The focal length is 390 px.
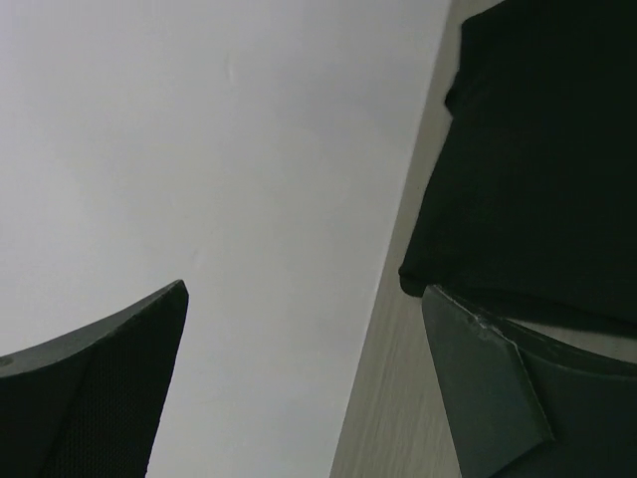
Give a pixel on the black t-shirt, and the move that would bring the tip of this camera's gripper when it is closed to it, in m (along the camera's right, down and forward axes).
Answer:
(537, 159), offset (0.156, -0.075, 0.121)

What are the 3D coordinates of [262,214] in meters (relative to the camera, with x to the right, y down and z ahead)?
(-0.054, -0.025, 0.367)

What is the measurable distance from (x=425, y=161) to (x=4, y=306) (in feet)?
1.240

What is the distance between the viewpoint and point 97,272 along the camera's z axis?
30.3cm

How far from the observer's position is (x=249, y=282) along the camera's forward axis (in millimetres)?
365

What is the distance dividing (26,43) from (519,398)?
36.0cm

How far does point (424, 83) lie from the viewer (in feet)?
1.443

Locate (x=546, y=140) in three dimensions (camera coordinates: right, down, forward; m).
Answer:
(0.158, -0.070, 0.268)

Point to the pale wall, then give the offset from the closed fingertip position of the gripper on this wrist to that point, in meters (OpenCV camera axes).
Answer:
(199, 149), offset (-0.100, -0.097, 0.187)

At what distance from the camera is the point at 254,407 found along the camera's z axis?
14.74 inches

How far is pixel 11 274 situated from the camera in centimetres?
27.7

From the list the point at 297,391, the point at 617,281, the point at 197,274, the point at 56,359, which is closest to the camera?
the point at 56,359

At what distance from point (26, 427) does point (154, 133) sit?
11.60 inches

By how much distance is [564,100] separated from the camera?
0.870 feet

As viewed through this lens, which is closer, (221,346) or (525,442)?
(525,442)

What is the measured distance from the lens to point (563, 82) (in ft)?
0.885

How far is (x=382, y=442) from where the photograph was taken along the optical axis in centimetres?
34.5

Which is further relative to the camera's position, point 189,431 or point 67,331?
point 189,431

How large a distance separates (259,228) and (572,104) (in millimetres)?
263
